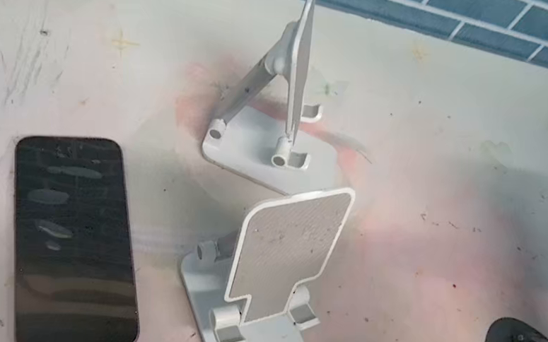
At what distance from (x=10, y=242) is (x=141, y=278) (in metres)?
0.086

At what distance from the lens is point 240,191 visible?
0.378 meters

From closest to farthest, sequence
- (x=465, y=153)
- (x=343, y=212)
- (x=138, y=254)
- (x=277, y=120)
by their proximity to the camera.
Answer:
(x=343, y=212)
(x=138, y=254)
(x=277, y=120)
(x=465, y=153)

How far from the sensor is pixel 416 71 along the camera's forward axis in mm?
556

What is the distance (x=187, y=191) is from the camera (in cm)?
36.0

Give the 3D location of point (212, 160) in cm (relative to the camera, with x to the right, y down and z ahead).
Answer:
(-5.1, -0.5, 38.3)

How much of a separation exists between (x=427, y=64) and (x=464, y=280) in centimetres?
25.2

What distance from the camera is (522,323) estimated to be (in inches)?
16.01

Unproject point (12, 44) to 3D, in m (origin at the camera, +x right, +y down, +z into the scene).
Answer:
(-0.209, -0.091, 0.380)

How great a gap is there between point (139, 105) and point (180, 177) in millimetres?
70

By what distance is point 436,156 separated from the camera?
1.604ft

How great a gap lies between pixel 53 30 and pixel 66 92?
6.3 cm

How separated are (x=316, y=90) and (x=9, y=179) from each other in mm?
285

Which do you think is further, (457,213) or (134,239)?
(457,213)

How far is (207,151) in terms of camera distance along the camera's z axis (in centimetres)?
38.0

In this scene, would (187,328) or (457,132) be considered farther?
(457,132)

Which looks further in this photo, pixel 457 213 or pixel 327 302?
pixel 457 213

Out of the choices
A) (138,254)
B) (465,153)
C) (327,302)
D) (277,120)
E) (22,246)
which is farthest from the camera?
(465,153)

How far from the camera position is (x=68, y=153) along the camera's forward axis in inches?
12.97

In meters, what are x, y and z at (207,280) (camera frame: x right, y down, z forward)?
(-0.047, 0.071, 0.315)

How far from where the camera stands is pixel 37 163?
0.317 meters

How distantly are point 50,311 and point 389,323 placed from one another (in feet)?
0.792

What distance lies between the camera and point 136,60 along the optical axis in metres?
0.418
